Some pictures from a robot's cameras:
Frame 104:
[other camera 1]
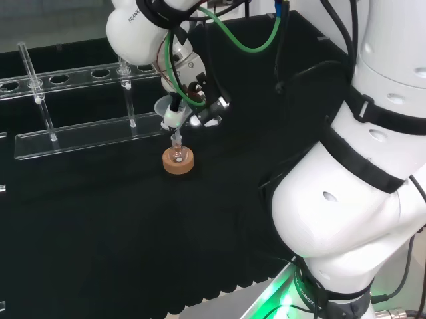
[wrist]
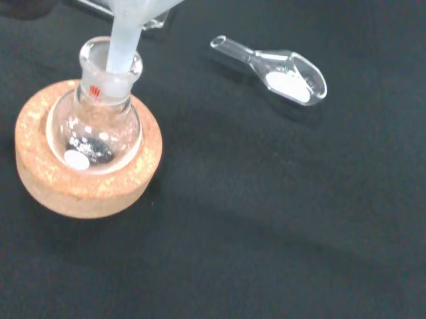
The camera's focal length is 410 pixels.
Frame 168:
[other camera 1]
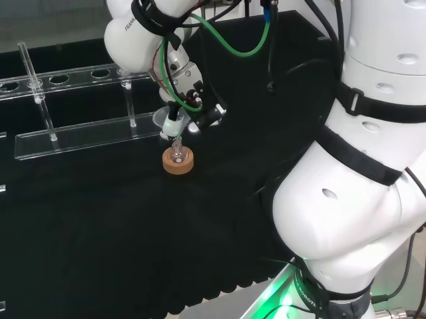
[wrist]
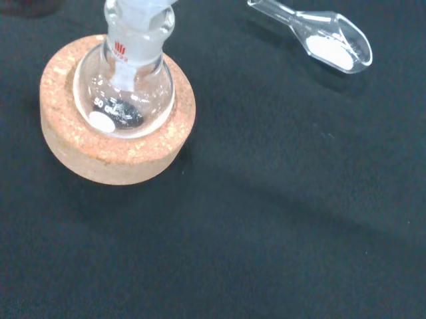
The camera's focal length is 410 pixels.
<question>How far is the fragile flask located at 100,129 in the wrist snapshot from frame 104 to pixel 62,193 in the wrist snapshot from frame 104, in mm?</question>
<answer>37 millimetres</answer>
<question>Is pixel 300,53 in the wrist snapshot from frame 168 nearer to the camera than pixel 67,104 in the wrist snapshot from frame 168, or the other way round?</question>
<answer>pixel 67,104 in the wrist snapshot from frame 168</answer>
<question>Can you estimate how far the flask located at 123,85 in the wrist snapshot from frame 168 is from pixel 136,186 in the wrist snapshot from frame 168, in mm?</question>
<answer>60 millimetres</answer>
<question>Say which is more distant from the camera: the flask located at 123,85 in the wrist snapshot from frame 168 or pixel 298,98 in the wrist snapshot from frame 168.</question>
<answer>pixel 298,98 in the wrist snapshot from frame 168</answer>
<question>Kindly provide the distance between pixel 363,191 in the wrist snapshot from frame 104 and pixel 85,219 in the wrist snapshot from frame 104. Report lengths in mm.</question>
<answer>216 millimetres</answer>
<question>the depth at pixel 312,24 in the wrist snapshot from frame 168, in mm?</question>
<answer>309 millimetres</answer>
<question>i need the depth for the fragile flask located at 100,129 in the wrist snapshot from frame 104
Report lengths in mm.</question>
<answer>209 millimetres</answer>
